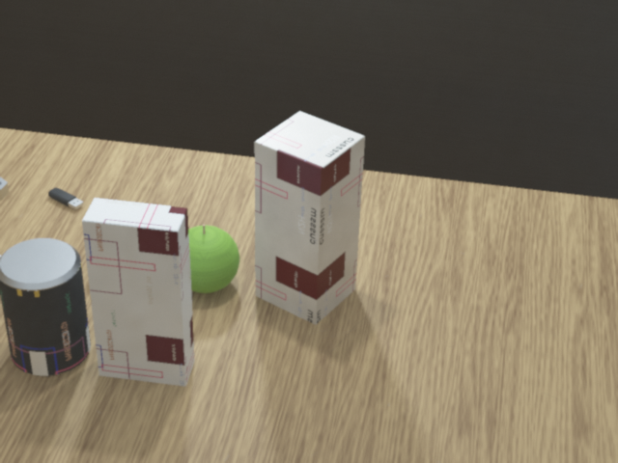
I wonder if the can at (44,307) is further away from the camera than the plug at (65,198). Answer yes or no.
no

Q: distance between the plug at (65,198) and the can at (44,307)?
292 mm

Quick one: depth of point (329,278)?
1125 mm

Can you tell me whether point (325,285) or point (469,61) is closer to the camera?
point (325,285)

